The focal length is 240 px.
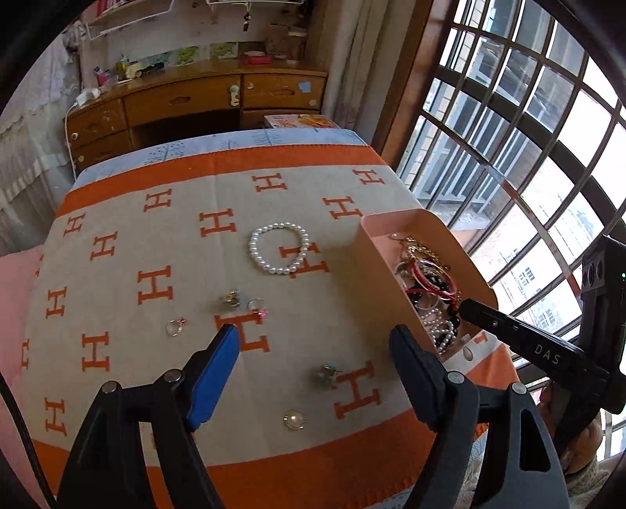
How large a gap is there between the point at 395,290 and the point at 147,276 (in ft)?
0.88

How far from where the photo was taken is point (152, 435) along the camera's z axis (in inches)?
5.48

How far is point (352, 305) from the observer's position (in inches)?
9.84

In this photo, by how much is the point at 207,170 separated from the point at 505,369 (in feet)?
1.76

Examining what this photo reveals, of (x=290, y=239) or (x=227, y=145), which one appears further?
(x=227, y=145)

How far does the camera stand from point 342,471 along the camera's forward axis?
152 millimetres

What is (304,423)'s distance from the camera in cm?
17.6

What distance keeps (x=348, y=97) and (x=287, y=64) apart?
0.31 metres

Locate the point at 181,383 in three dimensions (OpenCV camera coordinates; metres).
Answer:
(-0.045, 0.041, 0.068)

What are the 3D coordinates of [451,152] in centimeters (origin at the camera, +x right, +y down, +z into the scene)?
(74.8, -60.7, 102.2)

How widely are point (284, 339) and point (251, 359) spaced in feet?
0.12

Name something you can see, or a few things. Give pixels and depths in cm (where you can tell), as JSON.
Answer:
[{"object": "pearl bracelet", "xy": [279, 248]}, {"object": "blanket", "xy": [157, 243], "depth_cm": 25.4}]

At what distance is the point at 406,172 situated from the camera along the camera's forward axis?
90.2 cm

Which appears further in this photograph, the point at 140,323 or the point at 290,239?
the point at 290,239

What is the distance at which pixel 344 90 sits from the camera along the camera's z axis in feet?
2.63

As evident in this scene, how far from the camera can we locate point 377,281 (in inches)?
9.82

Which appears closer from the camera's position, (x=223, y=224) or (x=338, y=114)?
(x=223, y=224)

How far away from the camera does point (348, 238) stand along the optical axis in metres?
0.30
